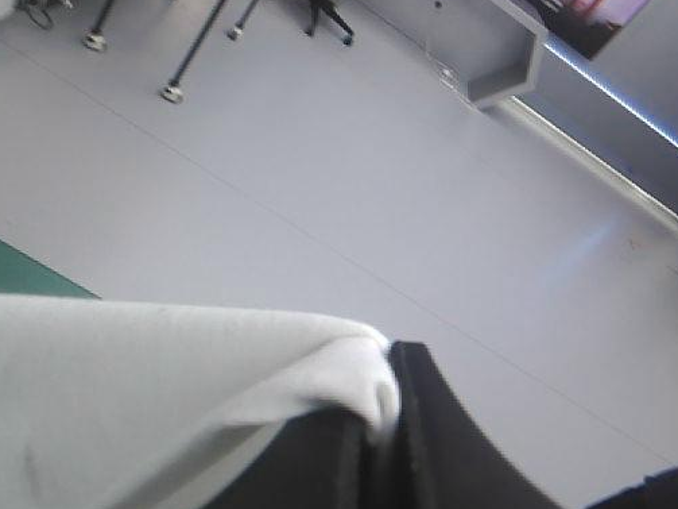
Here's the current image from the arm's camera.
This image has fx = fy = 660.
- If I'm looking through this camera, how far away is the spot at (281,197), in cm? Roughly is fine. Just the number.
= 259
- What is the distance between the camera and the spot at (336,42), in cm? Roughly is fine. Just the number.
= 411
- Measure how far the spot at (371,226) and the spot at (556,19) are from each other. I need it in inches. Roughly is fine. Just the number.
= 108
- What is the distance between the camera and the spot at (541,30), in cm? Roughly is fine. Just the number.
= 439
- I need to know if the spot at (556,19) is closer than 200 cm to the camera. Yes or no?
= no
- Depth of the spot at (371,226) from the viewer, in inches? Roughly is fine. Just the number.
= 111
